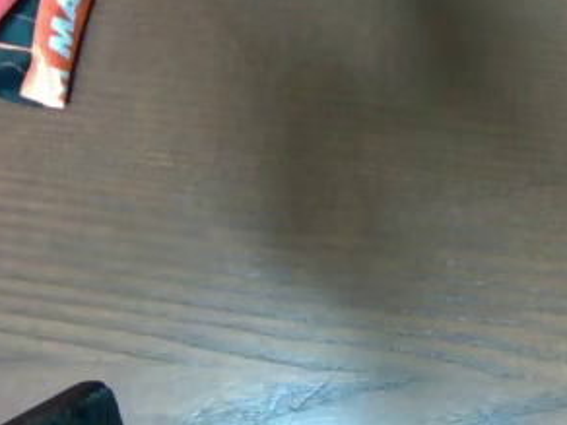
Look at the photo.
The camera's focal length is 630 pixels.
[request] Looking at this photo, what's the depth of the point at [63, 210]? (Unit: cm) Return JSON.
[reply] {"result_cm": 27.3}
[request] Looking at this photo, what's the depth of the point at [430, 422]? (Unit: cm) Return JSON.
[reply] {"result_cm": 24.3}
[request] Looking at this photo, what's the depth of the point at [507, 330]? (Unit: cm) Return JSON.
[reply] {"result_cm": 24.2}
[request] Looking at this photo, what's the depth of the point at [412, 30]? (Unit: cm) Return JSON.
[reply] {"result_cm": 26.1}
